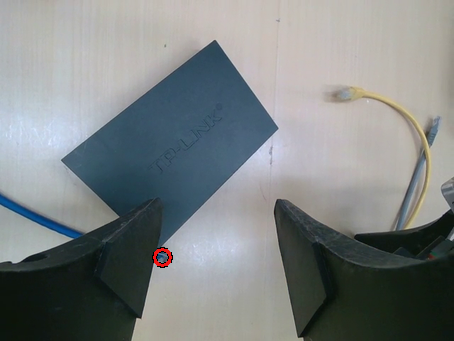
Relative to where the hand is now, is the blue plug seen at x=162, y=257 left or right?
Left.
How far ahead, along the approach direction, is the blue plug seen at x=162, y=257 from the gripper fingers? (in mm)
About 15 mm.
